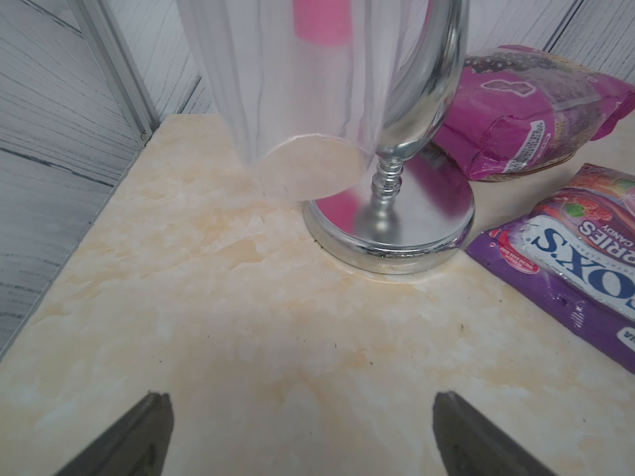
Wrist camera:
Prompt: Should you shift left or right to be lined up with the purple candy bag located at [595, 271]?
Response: right

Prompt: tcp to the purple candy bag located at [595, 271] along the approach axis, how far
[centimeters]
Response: about 9.0 cm

